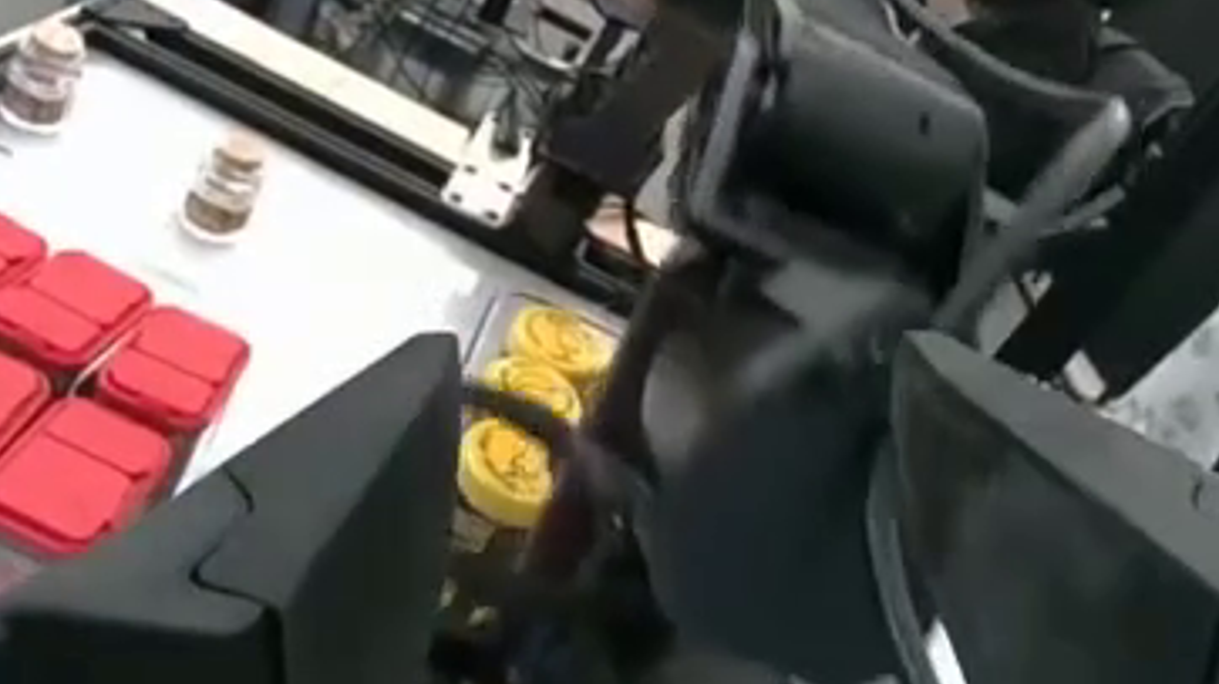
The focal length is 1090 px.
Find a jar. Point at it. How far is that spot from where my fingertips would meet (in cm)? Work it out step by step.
Where the fingertips would meet: pixel (687, 389), depth ≈ 11.0 cm
Jar: pixel (35, 92), depth ≈ 67.7 cm
Forward = object depth − fingertip depth = 67.7 − 11.0 = 56.7 cm
Right of the fingertips ≈ -35.4 cm
Down from the fingertips ≈ -8.5 cm
Total distance = √(forward² + right² + down²) = √(56.7² + (-35.4)² + (-8.5)²) = 67.4 cm
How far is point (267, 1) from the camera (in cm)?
212.8
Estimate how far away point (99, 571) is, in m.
0.060
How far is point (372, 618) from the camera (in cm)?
7.4
